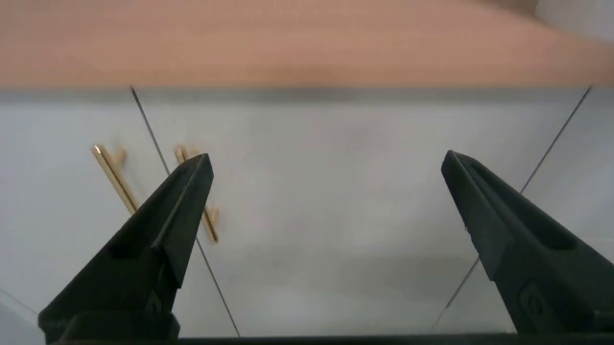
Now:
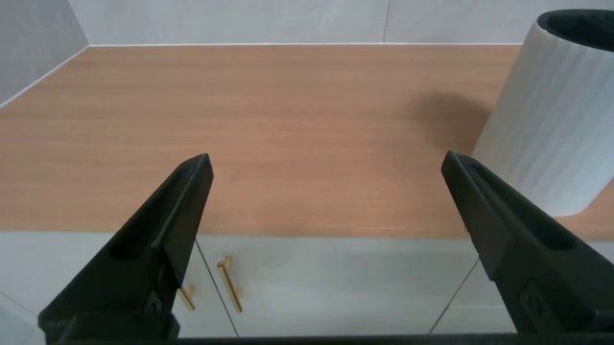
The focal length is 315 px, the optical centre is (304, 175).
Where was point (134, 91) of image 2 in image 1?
out of view
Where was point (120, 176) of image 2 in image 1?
[47, 22]
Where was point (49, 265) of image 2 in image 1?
out of view
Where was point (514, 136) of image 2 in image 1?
out of view
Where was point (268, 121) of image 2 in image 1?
out of view
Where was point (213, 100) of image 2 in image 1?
out of view
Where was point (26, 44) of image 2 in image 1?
out of view
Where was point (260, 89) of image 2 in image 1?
out of view
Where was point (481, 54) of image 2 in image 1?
out of view
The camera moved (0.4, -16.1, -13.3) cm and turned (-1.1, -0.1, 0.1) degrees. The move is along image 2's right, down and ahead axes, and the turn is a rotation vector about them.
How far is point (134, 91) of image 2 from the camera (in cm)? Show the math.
In image 1: out of view, so can't triangulate
Estimated depth ≈ 62.9 cm
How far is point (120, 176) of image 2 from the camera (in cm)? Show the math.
In image 1: (47, 22)
Lens distortion: small
With the camera's turn undone = (47, 22) rotated by (1.1, 0.1, -0.1) degrees = (45, 15)
Shift in y = 15 − 176 = -161 px
Pixels from centre = 15 − 175 = -160 px
Depth = (focal length × move down − pixels from centre × move ahead) ÷ shift = (315 × (-16.1) − (-160) × (-13.3)) ÷ (-161) = (-5071.5 − 2128) ÷ (-161) = -7199.5 ÷ (-161) = 44.7 cm
